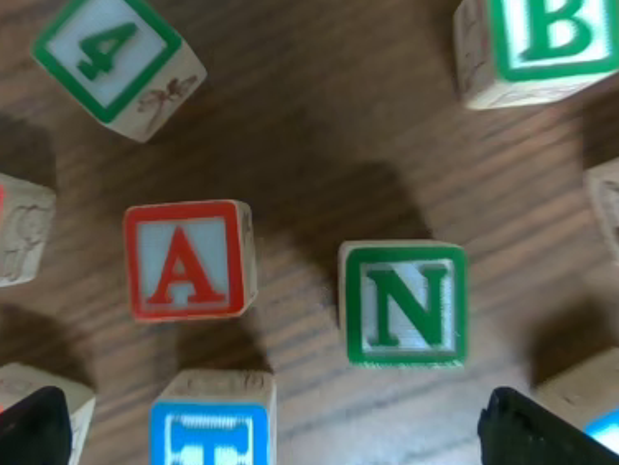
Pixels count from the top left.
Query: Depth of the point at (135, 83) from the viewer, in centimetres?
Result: approximately 13.2 cm
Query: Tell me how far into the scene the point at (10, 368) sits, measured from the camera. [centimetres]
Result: approximately 15.7 cm
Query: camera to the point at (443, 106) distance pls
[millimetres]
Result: approximately 163 mm
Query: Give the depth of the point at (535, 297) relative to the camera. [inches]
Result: approximately 6.4 in
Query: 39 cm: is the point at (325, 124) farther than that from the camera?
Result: no
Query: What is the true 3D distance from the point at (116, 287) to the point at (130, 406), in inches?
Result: approximately 1.5 in
